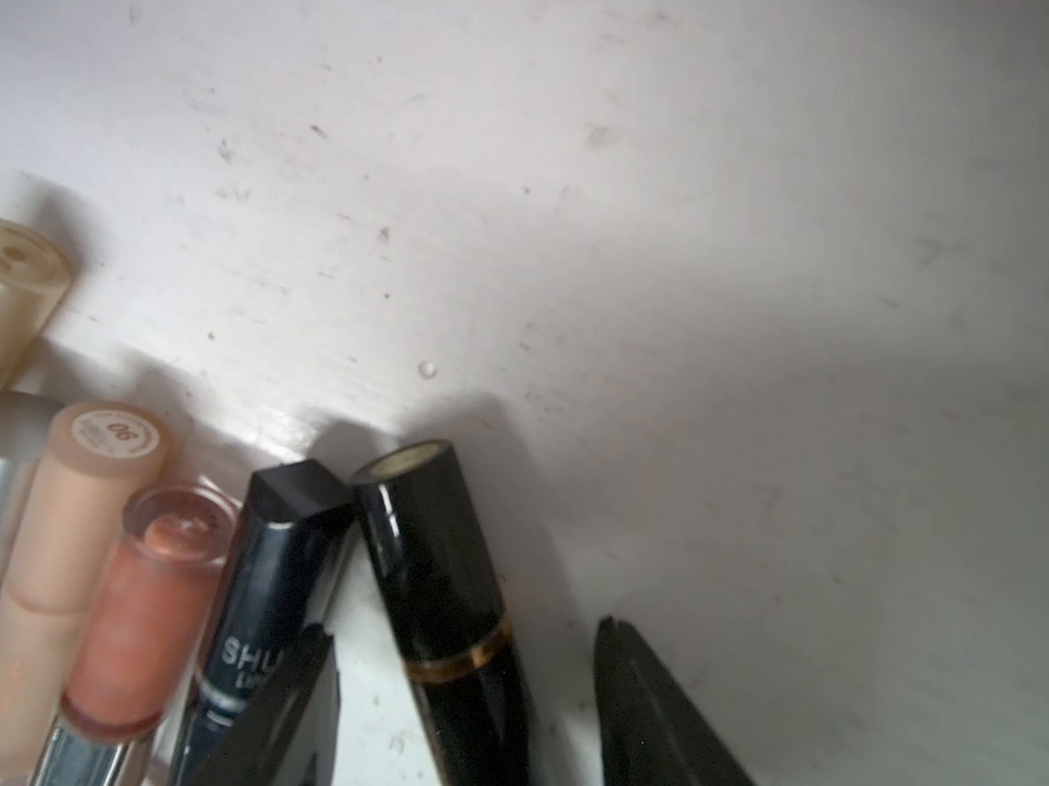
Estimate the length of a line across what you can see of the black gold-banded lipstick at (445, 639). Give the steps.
Real span: about 1.9 cm
Endpoints: (400, 654), (507, 620)
Span in pixels = sqrt((507 - 400)^2 + (654 - 620)^2) = 112 px
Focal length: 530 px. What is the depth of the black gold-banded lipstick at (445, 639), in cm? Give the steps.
Distance from the camera = focal length * real span / span in pixels = 530 * 1.9 / 112 = 9.0 cm
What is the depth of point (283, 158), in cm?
9.9
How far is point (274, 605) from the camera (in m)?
0.093
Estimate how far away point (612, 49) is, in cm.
8.5
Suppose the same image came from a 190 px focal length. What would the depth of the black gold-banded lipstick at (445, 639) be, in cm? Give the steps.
Distance from the camera = focal length * real span / span in pixels = 190 * 1.9 / 112 = 3.2 cm
